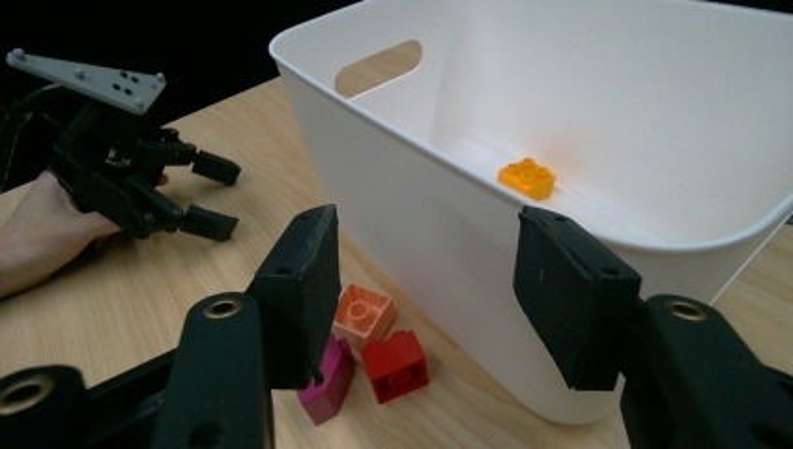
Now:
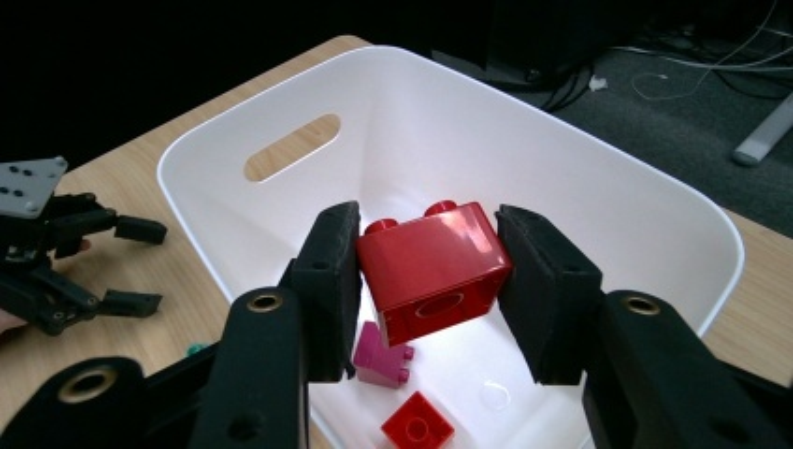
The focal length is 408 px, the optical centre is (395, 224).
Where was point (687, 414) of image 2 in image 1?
on the gripper
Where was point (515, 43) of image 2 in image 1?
hidden
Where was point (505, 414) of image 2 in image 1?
hidden
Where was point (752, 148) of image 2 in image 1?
out of view
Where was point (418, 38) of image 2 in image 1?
hidden
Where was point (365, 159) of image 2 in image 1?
[440, 98]
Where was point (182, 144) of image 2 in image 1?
[287, 37]
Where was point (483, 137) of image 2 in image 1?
[574, 44]
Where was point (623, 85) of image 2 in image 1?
hidden
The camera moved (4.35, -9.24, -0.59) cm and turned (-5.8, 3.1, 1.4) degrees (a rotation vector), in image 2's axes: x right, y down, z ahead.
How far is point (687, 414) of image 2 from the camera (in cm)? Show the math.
Same point in image 1: it moves with the camera, so can't triangulate
Depth ≈ 4.8 cm
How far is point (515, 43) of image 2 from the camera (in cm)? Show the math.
Same point in image 1: hidden, so can't triangulate
Depth ≈ 148.6 cm
